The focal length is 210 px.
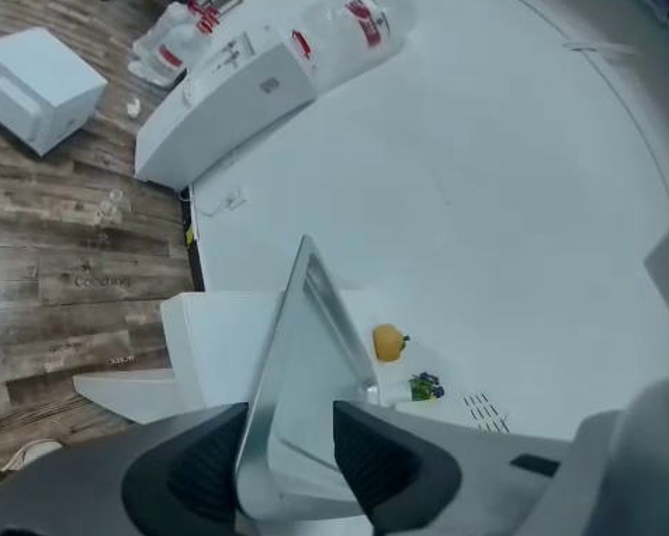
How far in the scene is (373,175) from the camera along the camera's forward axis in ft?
2.256

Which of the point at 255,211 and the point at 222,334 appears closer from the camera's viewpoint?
the point at 222,334

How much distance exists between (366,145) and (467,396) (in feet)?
2.624

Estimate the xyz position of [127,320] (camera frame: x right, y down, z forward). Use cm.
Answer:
(-74.7, 16.7, 53.5)

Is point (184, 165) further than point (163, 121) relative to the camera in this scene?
Yes

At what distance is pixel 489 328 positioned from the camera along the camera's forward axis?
547 millimetres

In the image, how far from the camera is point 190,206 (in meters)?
0.928

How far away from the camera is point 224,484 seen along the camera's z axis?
52mm

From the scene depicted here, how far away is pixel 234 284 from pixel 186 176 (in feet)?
2.063

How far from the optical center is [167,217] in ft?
2.809

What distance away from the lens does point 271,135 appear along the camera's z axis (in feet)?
2.683

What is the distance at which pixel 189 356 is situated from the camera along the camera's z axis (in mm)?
78

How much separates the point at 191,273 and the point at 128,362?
50.8 cm

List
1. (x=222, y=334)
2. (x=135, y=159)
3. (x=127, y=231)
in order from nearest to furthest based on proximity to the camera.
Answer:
(x=222, y=334) → (x=127, y=231) → (x=135, y=159)

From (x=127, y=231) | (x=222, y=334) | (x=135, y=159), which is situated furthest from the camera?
(x=135, y=159)

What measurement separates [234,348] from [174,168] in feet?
3.639

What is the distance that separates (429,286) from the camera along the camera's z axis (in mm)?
610

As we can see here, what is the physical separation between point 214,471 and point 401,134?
0.858 m

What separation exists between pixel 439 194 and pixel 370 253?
27.6cm

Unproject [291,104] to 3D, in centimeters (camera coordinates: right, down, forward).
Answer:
(-14.4, -66.0, 75.5)

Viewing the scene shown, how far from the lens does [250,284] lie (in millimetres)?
778

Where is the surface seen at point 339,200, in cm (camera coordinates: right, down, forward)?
(1.9, -22.5, 71.1)
